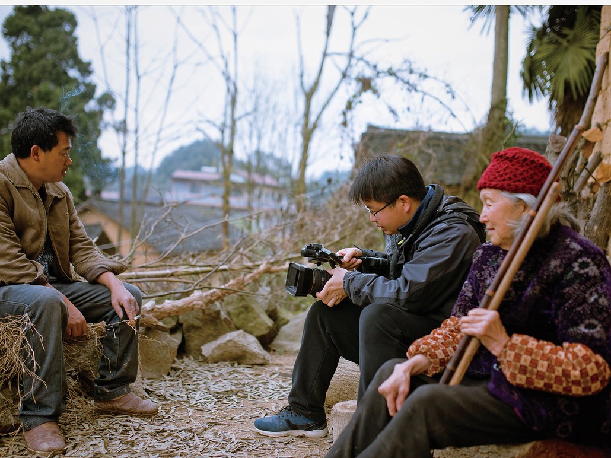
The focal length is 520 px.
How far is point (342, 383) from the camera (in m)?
3.529
